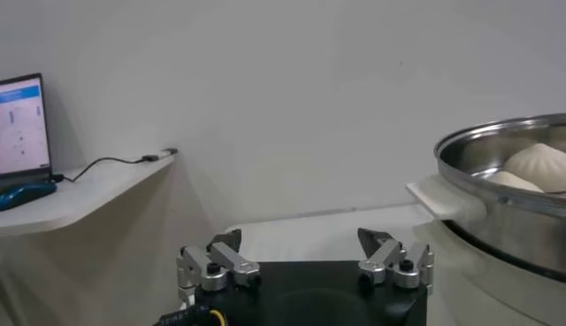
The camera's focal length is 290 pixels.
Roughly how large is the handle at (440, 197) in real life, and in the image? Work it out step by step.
True size ≈ 7.8 cm
Endpoints: (414, 182), (476, 219)
Size in the image = sqrt((476 - 414)^2 + (219 - 182)^2) = 72 px
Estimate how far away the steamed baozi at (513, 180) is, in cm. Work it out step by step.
True size ≈ 4.7 cm
Endpoints: (493, 175), (537, 186)
Size in the image = sqrt((537 - 493)^2 + (186 - 175)^2) = 45 px
Depth = focal length * true size / size in the image = 290 * 4.7 / 45 = 30.3 cm
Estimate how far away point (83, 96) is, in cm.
72.5
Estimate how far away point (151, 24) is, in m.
0.652
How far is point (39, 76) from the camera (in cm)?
70.3
